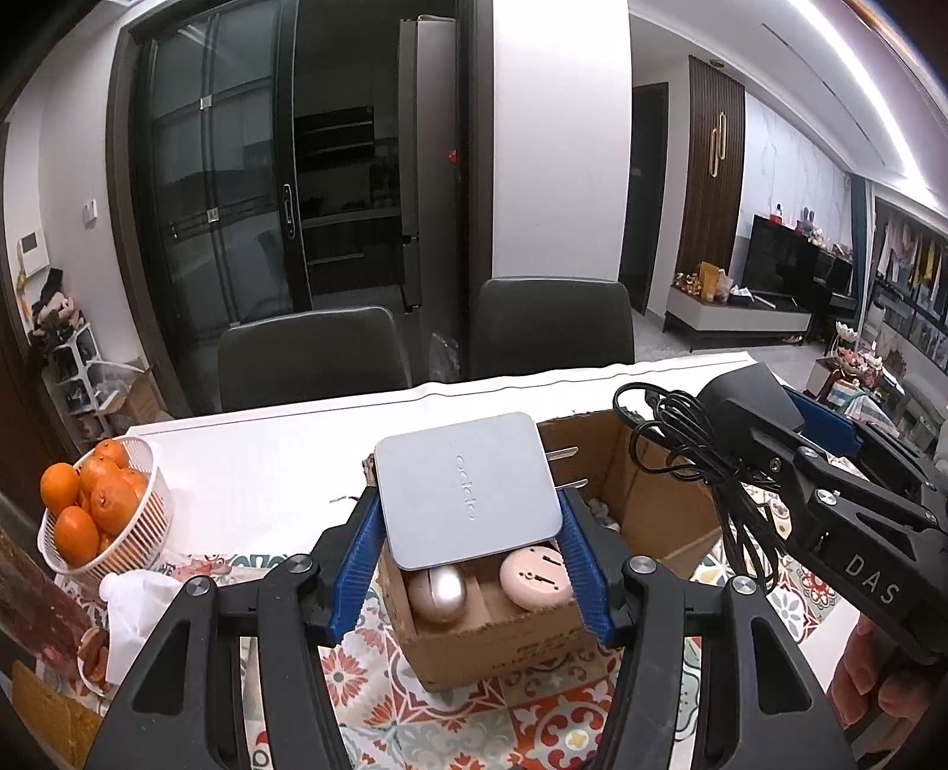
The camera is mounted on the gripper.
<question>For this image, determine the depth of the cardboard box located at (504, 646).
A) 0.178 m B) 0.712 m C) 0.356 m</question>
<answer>A) 0.178 m</answer>
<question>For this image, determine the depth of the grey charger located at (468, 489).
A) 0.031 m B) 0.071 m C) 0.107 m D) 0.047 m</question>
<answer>C) 0.107 m</answer>
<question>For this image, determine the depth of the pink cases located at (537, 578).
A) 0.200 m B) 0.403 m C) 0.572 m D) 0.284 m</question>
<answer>D) 0.284 m</answer>
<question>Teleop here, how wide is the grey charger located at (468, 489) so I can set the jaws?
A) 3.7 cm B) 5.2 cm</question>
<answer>B) 5.2 cm</answer>
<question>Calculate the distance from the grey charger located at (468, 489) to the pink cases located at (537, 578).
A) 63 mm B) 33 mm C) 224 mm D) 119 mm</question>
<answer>C) 224 mm</answer>
